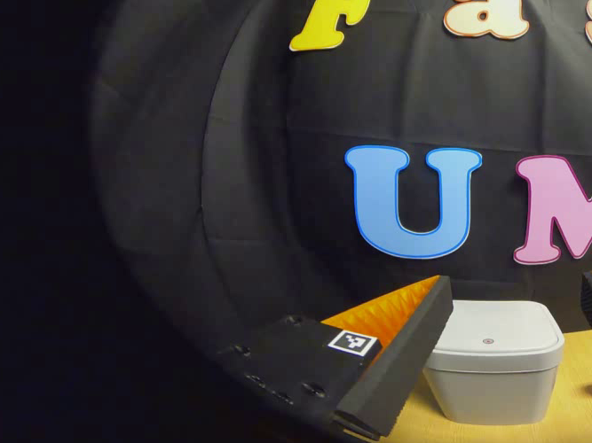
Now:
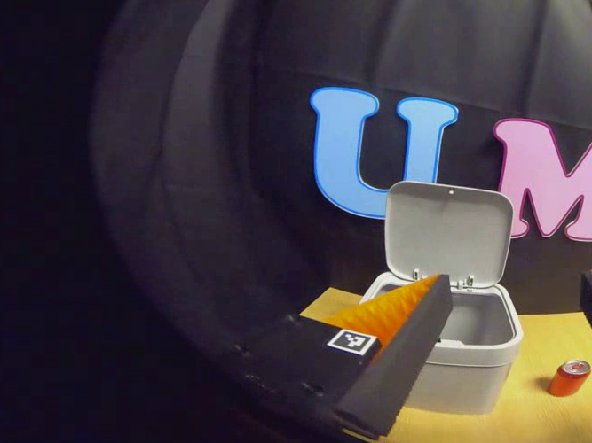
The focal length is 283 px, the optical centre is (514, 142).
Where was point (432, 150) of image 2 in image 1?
[463, 193]
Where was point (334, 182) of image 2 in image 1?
[376, 230]
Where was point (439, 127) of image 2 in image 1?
[467, 172]
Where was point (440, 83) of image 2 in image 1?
[461, 132]
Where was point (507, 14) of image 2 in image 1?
[511, 59]
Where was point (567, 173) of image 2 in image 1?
[588, 198]
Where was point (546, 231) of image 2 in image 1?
[577, 253]
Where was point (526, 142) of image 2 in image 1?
[547, 175]
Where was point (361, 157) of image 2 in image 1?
[399, 206]
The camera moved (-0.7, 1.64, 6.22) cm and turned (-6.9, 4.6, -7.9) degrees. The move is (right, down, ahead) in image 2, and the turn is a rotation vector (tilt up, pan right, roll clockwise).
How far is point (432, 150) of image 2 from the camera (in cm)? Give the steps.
In image 1: (463, 193)
Lens distortion: too large to triangulate
Depth ≈ 57.6 cm
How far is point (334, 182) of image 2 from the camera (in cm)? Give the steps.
In image 1: (376, 230)
Lens distortion: too large to triangulate
Depth ≈ 53.3 cm
